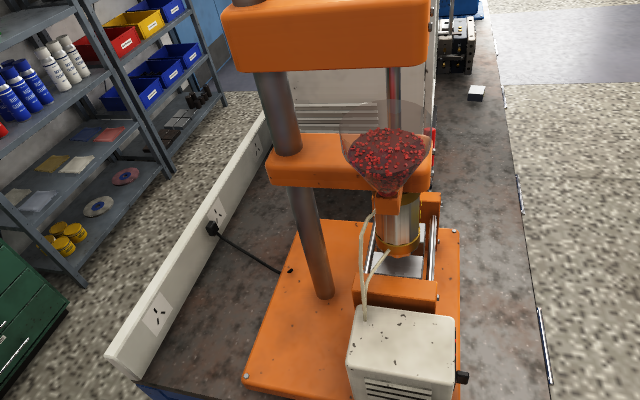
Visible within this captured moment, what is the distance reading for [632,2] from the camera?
3.673 metres

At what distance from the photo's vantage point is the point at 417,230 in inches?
24.75

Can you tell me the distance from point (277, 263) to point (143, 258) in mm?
1539

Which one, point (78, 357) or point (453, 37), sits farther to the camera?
point (78, 357)

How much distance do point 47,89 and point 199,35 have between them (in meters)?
1.234

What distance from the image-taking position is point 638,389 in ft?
4.465

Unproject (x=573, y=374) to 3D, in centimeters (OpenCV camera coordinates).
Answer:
(93.7, 64.5, 142.8)

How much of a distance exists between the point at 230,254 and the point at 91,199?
6.227 feet

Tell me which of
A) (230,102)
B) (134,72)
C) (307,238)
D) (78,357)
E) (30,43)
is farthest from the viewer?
(230,102)

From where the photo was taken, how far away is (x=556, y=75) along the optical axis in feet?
9.638

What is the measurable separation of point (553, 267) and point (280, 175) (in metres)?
1.672

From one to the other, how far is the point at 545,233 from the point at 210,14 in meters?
3.494

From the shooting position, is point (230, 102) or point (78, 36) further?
point (230, 102)

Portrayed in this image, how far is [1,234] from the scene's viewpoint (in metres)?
2.075

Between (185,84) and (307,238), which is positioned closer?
(307,238)

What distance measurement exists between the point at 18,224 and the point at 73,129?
3.058 feet

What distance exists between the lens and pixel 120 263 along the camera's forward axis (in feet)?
7.233

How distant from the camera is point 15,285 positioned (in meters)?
1.681

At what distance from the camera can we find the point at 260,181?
122.2cm

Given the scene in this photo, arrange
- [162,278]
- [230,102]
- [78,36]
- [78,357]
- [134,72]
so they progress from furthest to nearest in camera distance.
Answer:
[230,102], [134,72], [78,36], [78,357], [162,278]

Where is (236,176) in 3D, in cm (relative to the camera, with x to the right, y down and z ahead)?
(-24.4, -6.9, 113.0)

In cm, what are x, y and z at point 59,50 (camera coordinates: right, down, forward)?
(-132.9, -76.3, 197.0)

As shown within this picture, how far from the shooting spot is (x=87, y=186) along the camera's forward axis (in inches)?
101.44
